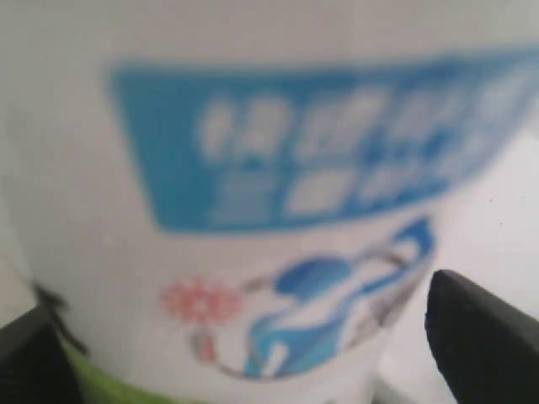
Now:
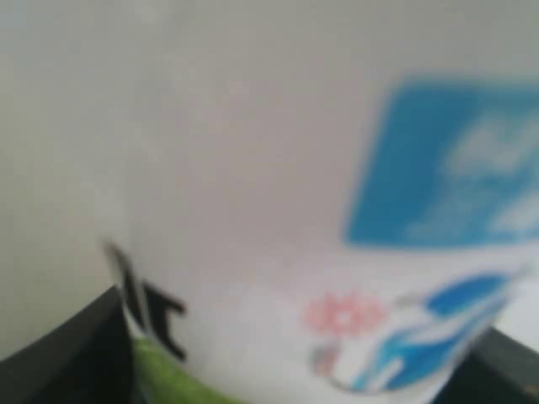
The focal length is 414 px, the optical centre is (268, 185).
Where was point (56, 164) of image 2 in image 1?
out of view
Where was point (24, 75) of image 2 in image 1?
out of view
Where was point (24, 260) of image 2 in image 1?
out of view
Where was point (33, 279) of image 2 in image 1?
out of view
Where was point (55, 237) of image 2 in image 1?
out of view
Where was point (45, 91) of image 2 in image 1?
out of view
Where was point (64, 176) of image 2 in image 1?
out of view
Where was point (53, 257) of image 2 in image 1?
out of view
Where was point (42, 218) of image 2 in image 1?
out of view
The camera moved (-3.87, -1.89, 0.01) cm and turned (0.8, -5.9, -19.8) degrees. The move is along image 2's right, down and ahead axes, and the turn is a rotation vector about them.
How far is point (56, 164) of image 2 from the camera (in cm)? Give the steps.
Same point in image 1: out of view, so can't triangulate
Depth by eye ≈ 18.2 cm
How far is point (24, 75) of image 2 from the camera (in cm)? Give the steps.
Same point in image 1: out of view, so can't triangulate
Depth by eye ≈ 20.8 cm
